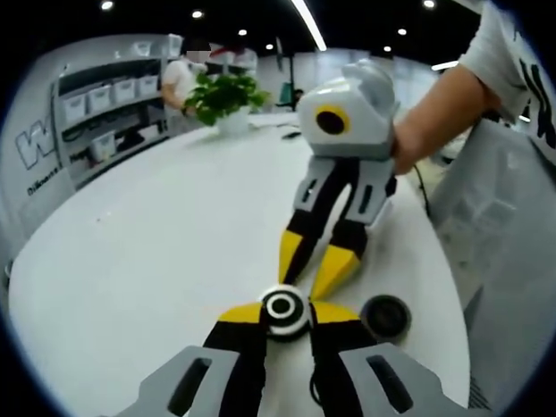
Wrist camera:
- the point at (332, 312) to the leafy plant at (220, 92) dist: 78cm
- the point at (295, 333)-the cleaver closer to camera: No cleaver visible
